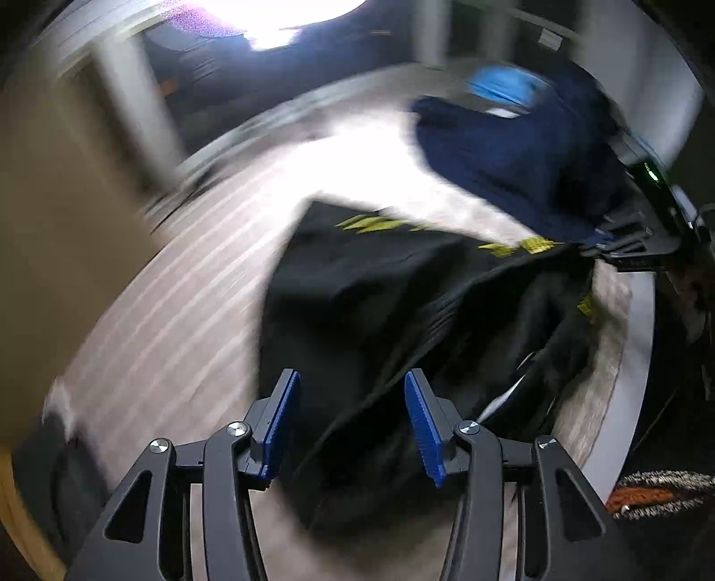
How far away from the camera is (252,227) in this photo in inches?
12.29

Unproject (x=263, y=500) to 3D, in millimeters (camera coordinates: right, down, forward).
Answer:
(-74, 161, 174)

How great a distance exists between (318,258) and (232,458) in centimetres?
22.0

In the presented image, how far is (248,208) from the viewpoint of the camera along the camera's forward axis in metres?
0.329

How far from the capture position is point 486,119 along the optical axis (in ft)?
1.160

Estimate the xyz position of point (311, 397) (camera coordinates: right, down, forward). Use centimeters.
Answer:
(-3.3, 7.4, 20.7)

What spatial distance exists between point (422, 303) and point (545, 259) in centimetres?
14.0

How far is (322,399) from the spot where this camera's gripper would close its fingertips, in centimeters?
8.8

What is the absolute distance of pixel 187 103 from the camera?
320 millimetres

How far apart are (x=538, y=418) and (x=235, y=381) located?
261 millimetres

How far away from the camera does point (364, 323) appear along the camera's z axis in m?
0.214

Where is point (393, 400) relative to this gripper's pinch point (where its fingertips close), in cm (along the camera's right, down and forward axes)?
(2.8, 3.3, 5.4)

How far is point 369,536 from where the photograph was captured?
15.8cm

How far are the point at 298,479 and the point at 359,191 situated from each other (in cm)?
32.0

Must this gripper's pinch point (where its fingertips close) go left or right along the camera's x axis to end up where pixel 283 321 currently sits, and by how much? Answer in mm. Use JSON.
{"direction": "left", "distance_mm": 59}

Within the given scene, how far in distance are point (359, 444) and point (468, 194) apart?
1.053ft

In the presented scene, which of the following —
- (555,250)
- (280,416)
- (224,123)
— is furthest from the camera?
(224,123)

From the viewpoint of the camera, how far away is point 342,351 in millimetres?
214

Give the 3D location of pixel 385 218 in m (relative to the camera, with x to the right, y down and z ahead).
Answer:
(0.036, -0.096, 0.298)

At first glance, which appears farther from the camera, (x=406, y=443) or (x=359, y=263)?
(x=359, y=263)

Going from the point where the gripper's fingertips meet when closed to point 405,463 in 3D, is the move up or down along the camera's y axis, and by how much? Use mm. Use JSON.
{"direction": "down", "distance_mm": 77}

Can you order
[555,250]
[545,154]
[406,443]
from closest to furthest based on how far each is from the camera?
[406,443] < [555,250] < [545,154]

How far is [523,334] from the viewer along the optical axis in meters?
0.200

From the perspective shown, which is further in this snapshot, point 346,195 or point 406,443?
point 346,195

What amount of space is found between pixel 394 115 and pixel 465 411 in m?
0.518

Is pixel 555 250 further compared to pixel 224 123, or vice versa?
pixel 224 123

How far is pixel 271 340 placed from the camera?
227 millimetres
